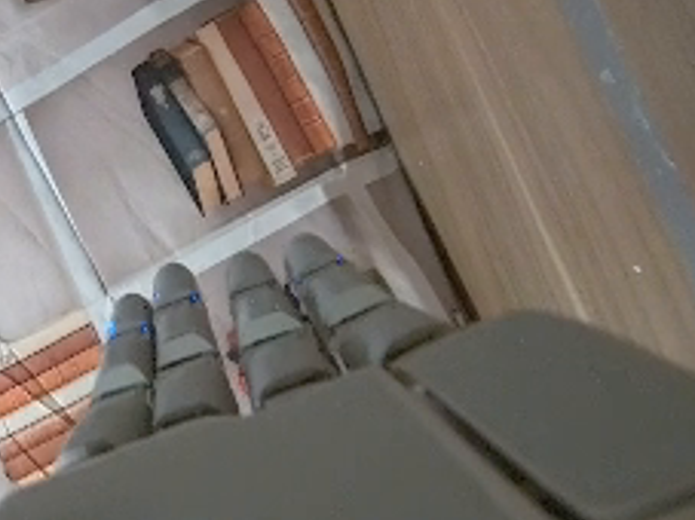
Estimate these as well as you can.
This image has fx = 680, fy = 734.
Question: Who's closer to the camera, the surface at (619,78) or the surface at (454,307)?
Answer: the surface at (619,78)

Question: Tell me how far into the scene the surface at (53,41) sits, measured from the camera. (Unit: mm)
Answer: approximately 482 millimetres

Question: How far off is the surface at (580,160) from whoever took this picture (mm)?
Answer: approximately 312 millimetres

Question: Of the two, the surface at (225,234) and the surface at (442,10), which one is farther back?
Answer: the surface at (225,234)

